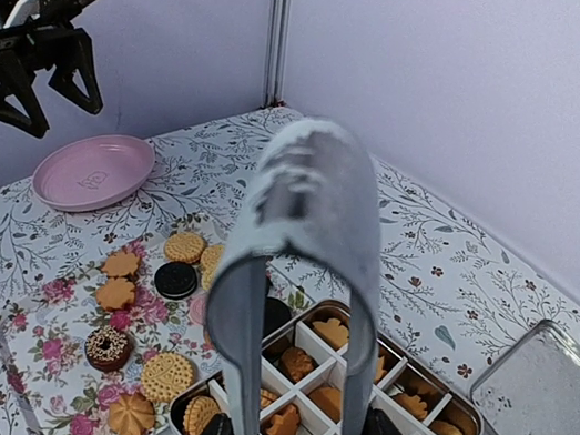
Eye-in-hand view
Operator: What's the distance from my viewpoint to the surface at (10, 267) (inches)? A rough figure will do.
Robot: 15 in
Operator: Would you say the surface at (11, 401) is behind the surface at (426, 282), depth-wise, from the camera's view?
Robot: no
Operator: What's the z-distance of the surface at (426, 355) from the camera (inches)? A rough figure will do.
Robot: 14 in
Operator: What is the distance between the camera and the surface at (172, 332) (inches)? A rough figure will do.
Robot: 13 in
